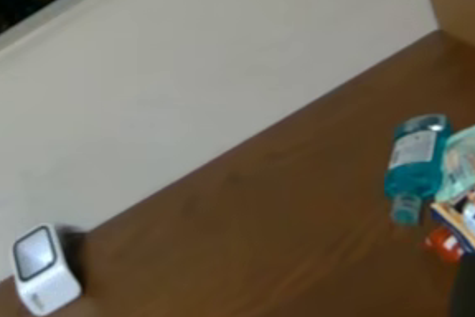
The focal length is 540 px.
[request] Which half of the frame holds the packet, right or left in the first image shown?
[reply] right
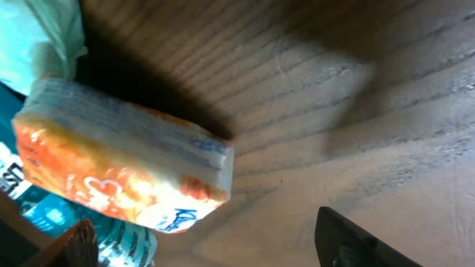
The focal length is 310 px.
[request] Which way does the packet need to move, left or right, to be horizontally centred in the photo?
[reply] right
